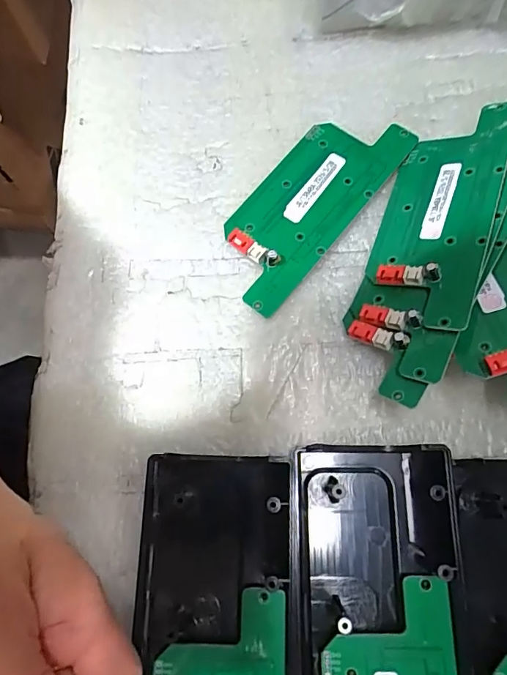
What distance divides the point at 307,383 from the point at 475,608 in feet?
0.387

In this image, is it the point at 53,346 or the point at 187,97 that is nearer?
the point at 53,346

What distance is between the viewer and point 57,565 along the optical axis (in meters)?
0.159

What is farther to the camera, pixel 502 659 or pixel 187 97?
pixel 187 97

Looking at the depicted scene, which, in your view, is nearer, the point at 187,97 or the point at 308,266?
the point at 308,266

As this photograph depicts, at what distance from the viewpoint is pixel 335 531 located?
0.682 ft

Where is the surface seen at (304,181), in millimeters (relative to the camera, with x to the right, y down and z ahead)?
(29, -87, 255)

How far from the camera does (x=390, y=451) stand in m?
0.212

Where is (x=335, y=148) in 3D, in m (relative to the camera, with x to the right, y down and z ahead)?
(0.047, -0.108, 0.260)

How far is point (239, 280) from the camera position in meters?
0.245

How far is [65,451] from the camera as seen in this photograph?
223 mm

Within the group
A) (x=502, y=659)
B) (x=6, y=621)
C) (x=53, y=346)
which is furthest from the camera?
(x=53, y=346)

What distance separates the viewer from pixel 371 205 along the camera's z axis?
0.832 ft

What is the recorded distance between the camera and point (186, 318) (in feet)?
0.785

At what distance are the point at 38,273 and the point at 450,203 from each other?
3.657ft

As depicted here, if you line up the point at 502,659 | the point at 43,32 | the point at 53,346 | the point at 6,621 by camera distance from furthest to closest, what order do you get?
the point at 43,32 → the point at 53,346 → the point at 502,659 → the point at 6,621

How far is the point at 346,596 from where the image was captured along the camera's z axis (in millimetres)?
200

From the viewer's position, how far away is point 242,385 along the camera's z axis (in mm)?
230

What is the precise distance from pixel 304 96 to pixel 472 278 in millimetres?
153

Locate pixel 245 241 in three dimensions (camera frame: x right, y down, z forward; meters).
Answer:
(-0.004, -0.051, 0.241)

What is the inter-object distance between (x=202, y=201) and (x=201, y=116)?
0.057 meters

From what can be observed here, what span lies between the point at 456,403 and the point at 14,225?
116.8 centimetres

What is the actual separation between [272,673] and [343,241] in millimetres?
204
